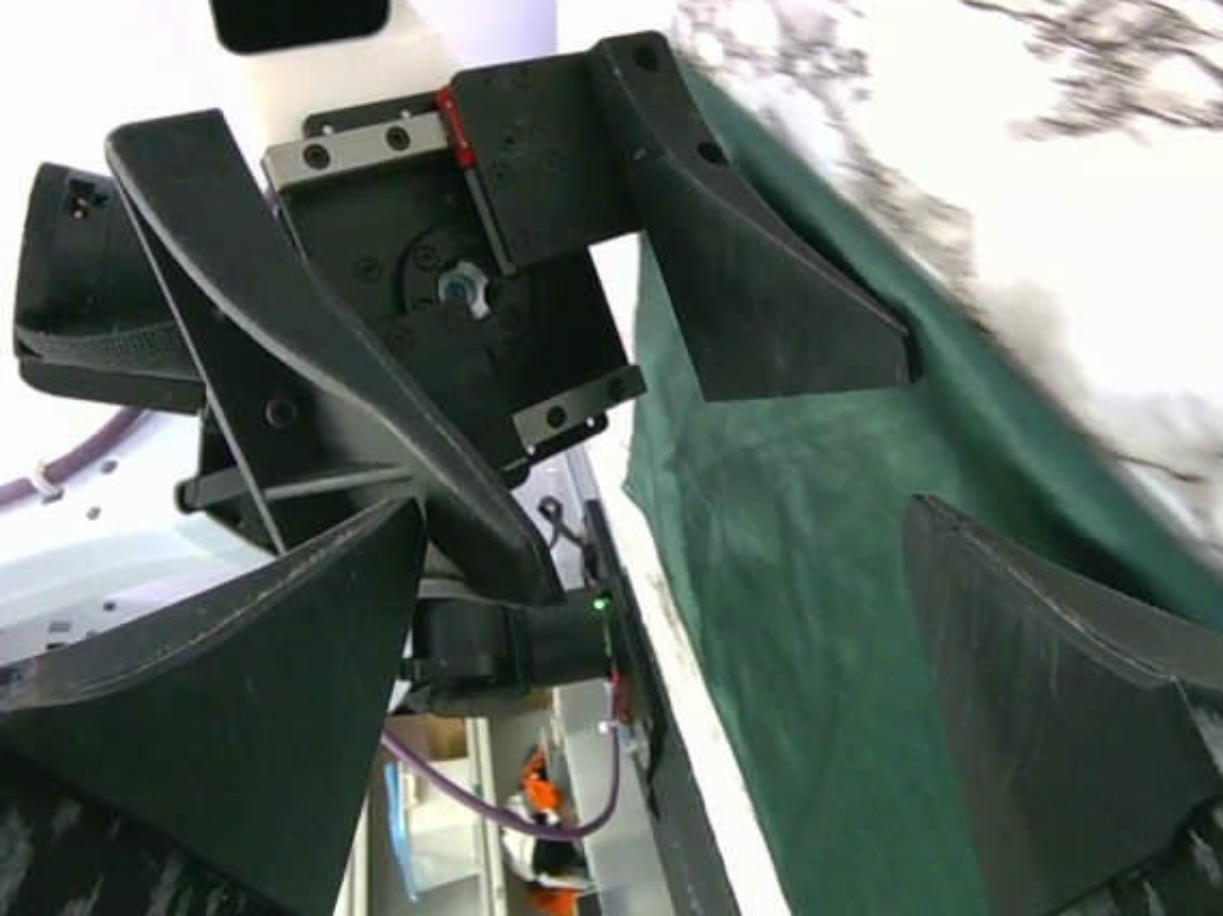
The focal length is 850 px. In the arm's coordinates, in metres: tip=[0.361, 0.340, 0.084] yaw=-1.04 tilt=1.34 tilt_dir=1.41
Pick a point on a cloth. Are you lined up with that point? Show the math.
Cloth: at (770, 502)
Going straight down, the gripper lands at: (659, 515)
Error right in the picture: about -0.109 m, ignoring height (the point only appears right of the landing spot because of the viewpoint)
Error up in the picture: about -0.037 m
Picture right, in the arm's axes = (cos(yaw), sin(yaw)) = (cos(-1.04), sin(-1.04)) = (0.506, -0.862)
Picture up, in the arm's axes = (-sin(yaw), cos(yaw)) = (0.862, 0.506)
Move = error right * picture right + error up * picture up = -0.109 * (0.506, -0.862) + (-0.037) * (0.862, 0.506) = (-0.087, 0.075) m
Target = tip + move = (0.361, 0.340) + (-0.087, 0.075) = (0.274, 0.415) m
Distance to move = sqrt((-0.087)^2 + 0.075^2) = 0.115 m
Lined up (within 0.02 m)? 0.115 >= 0.02, so no
